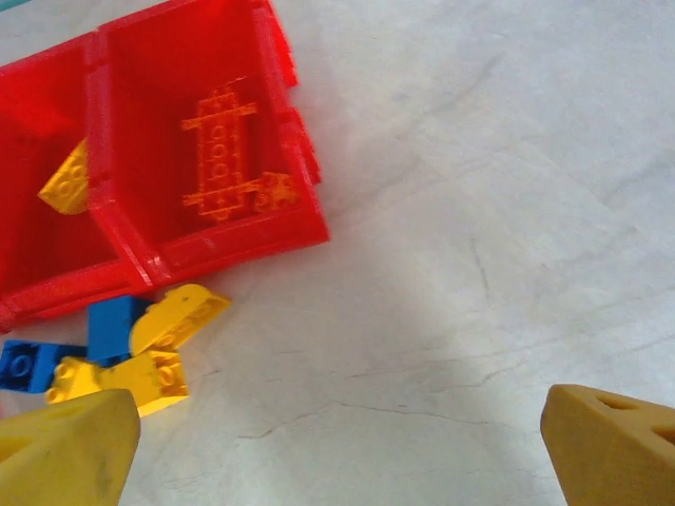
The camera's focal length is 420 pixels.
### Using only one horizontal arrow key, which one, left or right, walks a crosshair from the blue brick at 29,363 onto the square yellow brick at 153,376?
right

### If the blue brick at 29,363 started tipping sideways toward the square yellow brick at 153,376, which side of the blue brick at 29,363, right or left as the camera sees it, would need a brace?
right

